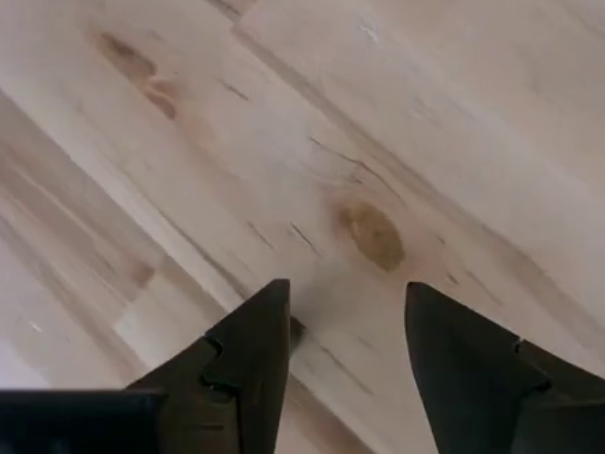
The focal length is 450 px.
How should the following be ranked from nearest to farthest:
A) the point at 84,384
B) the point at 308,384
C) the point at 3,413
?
the point at 3,413, the point at 308,384, the point at 84,384

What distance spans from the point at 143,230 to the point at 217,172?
0.140 feet

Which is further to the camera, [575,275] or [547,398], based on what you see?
[575,275]

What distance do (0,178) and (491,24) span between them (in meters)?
0.225

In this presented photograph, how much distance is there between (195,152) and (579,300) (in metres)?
0.164

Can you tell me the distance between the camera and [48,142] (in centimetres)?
20.6

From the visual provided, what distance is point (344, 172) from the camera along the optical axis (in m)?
0.180

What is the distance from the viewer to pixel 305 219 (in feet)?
0.602

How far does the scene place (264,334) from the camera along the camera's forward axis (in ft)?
0.251

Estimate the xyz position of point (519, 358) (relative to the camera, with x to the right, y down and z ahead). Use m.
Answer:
(0.034, 0.020, 0.068)

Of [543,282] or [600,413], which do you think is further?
[543,282]

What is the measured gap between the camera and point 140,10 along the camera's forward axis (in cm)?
19.4

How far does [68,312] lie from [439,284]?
0.166 m

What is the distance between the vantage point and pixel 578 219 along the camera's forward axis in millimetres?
163

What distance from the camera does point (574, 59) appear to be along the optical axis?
0.161m

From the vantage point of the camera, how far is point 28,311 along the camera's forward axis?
211 millimetres

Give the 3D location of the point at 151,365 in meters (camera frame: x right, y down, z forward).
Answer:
(-0.067, 0.061, 0.199)

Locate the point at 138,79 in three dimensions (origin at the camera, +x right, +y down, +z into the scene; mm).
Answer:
(-72, -65, 196)

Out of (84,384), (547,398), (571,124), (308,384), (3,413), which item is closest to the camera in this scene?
(3,413)

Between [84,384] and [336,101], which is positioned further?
[84,384]

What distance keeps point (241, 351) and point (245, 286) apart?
121 mm

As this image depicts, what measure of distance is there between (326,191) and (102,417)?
151 mm

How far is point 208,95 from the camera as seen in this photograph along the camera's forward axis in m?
0.190
